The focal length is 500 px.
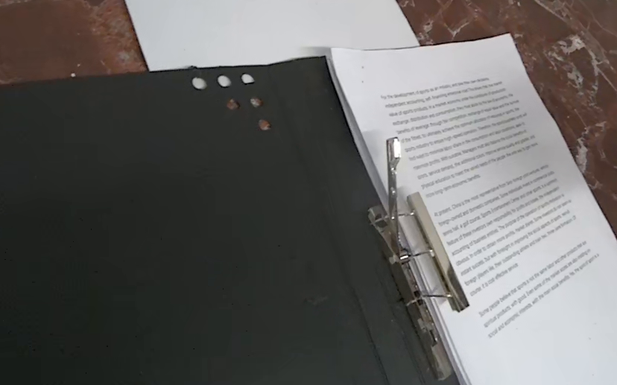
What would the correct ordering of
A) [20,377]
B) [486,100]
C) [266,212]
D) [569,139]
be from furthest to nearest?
[569,139] > [486,100] > [266,212] > [20,377]

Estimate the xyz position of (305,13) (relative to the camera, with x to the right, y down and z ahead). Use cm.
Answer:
(-0.1, -12.0, 35.3)

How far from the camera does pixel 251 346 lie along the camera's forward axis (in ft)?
0.841

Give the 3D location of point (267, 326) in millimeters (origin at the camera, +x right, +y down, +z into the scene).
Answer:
(-18, 60, 262)

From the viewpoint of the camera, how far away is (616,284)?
0.373 metres

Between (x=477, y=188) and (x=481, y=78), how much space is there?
101mm

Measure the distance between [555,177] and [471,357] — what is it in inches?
6.90

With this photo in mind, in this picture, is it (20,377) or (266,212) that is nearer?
(20,377)

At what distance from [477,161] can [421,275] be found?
109 mm

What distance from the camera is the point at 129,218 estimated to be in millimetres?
257

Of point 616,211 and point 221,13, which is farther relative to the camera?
point 616,211

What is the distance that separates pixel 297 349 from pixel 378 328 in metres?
0.048

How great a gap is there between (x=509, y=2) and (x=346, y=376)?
15.23 inches

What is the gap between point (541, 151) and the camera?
0.393m

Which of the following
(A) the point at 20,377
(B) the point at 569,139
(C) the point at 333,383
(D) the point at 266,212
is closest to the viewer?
(A) the point at 20,377

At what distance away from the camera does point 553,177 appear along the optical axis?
38.8cm

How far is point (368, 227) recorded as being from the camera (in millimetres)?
306

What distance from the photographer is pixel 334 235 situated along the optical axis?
0.969ft

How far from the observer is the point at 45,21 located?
0.916 feet

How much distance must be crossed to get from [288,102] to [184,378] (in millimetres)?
154

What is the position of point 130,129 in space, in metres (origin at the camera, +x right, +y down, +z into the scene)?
(-0.088, -0.031, 0.273)

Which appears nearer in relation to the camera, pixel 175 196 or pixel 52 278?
pixel 52 278

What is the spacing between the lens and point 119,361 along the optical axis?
0.235m
